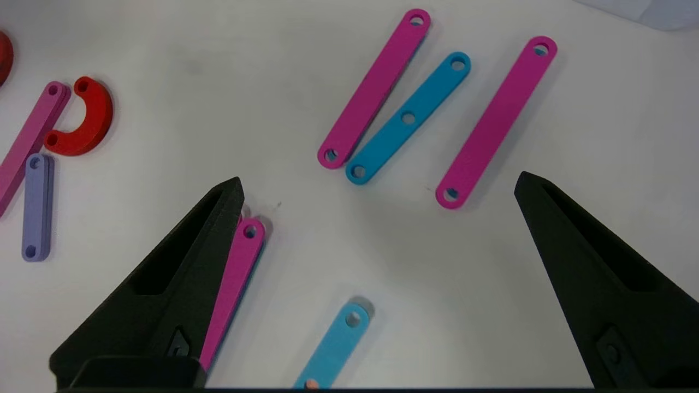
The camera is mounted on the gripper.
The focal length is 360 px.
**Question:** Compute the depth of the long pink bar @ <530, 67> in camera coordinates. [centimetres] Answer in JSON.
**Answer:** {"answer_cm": 22.9}

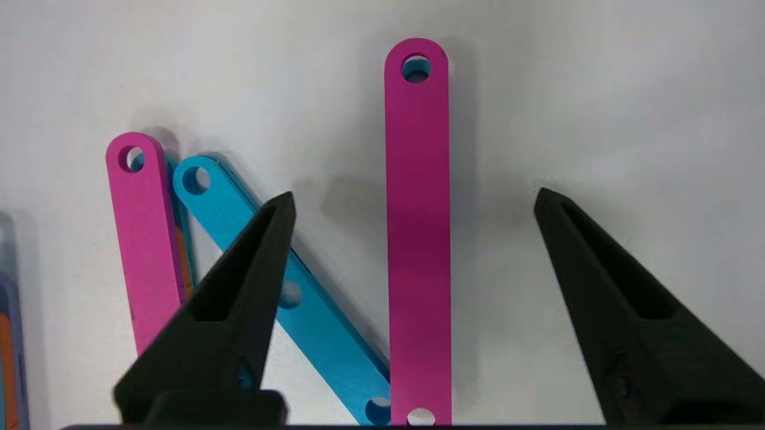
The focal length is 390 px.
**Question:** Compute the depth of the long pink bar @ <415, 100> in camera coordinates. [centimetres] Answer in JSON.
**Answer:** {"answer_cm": 11.8}

